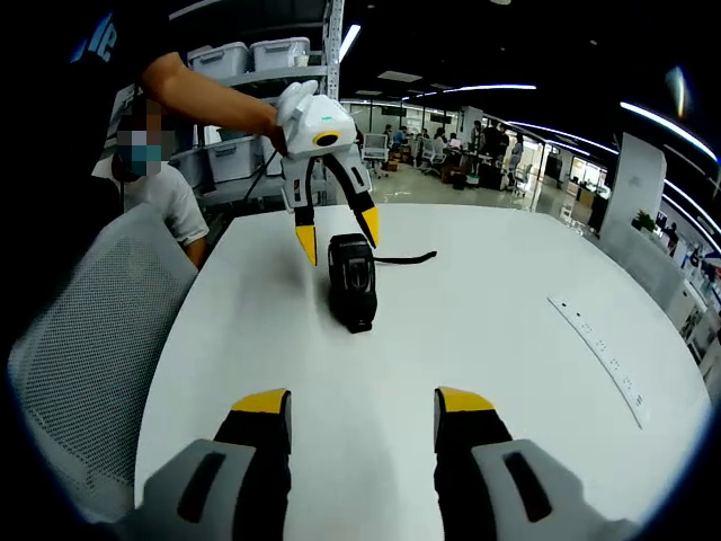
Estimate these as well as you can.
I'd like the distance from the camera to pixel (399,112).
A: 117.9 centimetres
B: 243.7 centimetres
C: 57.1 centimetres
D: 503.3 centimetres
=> D
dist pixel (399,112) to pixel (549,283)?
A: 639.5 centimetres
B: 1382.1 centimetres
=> A
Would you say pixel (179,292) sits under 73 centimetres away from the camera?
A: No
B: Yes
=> B
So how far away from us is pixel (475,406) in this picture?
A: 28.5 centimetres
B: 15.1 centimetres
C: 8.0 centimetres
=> C
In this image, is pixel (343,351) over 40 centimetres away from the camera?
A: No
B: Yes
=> A
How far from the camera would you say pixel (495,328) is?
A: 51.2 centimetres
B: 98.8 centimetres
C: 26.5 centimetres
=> C
